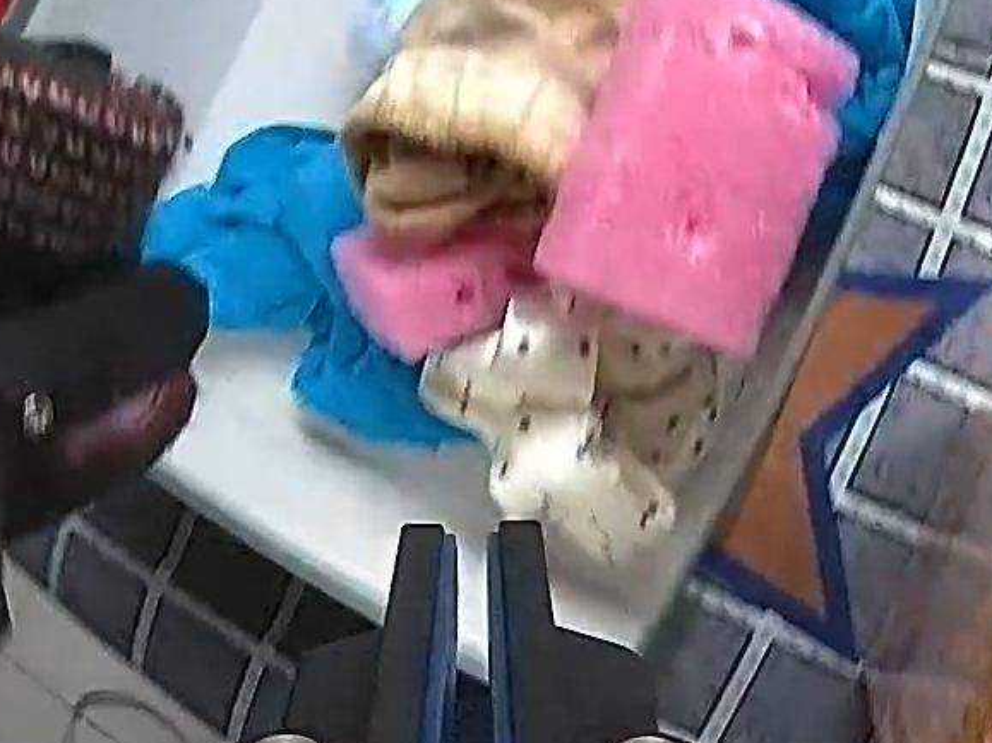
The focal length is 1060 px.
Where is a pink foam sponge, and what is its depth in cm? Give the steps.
Pixel: (681, 213)
Endpoints: (594, 107), (816, 192)
Span in the image = √((816 − 594)² + (192 − 107)²) = 238 px
Real span ≈ 4.8 cm
Distance from the camera = focal length × real span ÷ span in the image = 1060 × 4.8 ÷ 238 = 21.4 cm
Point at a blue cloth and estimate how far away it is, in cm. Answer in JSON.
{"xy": [261, 228], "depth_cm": 29.8}
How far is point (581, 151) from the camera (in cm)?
20.6
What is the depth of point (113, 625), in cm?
31.8
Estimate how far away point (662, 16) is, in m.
0.199
